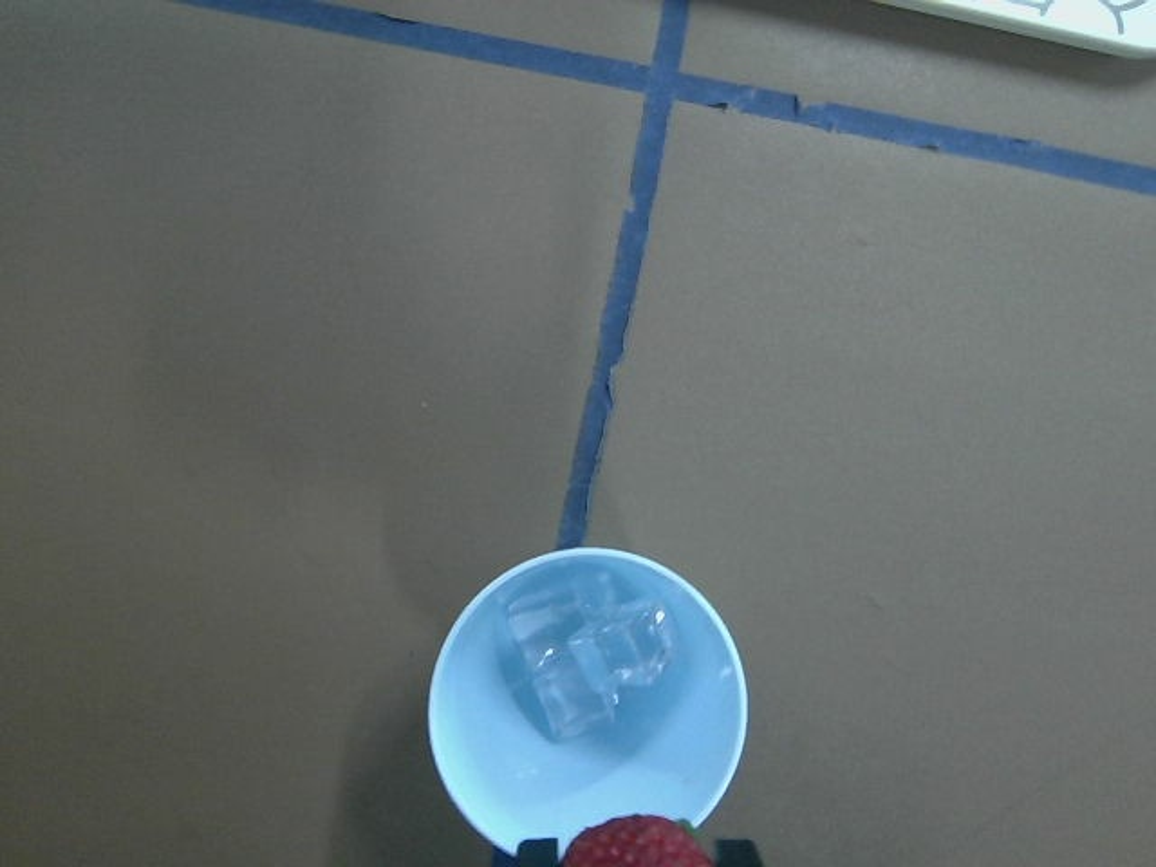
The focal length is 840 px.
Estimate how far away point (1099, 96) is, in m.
0.298
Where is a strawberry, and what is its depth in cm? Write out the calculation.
Location: (633, 840)
Endpoints: (573, 840), (694, 840)
Size in pixels = 694 − 573 = 121 px
Real size ≈ 2.1 cm
Depth = focal length × real size ÷ size in pixels = 840 × 2.1 ÷ 121 = 14.6 cm
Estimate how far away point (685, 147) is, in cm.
29.4
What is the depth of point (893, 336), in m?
0.293
